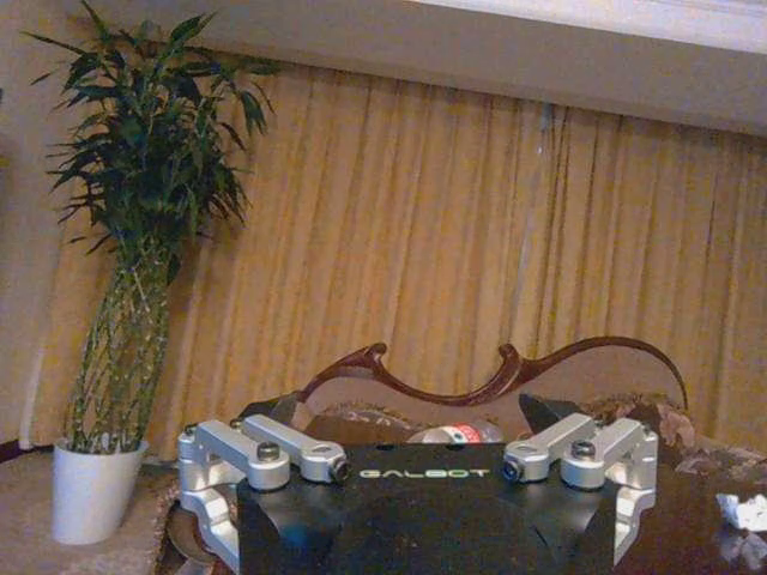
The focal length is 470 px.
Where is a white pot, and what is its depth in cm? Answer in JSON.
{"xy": [91, 484], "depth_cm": 174.5}
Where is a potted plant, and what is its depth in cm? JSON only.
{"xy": [145, 152], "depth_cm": 176.5}
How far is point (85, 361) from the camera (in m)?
1.805
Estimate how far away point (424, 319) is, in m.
2.575
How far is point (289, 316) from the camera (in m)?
2.567
